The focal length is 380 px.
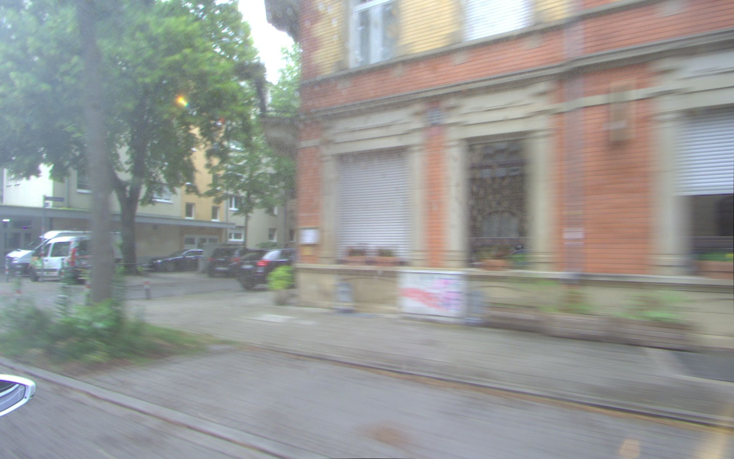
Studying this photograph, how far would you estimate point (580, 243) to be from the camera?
617cm

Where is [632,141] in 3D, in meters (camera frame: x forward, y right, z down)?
(5.88, 4.16, -1.43)

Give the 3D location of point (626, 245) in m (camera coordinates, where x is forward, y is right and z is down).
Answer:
(5.87, 4.05, 0.14)

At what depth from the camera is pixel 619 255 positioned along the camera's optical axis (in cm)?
592

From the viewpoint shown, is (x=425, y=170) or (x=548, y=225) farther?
(x=425, y=170)

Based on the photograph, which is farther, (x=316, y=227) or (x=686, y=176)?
(x=316, y=227)

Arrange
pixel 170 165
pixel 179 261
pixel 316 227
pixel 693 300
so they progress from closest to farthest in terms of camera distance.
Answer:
pixel 693 300
pixel 316 227
pixel 170 165
pixel 179 261

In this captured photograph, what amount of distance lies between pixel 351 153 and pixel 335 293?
3.01 m

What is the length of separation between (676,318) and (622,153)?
2464 mm

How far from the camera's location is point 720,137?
5562mm

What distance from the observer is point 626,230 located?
588 centimetres

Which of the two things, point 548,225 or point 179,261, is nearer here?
point 548,225

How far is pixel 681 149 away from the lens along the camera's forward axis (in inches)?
219

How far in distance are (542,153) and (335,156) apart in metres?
4.28

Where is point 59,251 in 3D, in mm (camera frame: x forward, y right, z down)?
(14693, -12080, 553)

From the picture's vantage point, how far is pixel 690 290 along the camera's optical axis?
5.45 m

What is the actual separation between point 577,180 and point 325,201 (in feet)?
16.3

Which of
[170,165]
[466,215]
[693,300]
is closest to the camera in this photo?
[693,300]

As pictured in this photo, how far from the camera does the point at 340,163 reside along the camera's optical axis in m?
8.62

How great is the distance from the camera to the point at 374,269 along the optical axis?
7851 millimetres

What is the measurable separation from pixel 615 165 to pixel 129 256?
19212 mm

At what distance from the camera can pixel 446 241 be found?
7.23 metres

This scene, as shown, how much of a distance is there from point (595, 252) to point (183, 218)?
93.5 feet
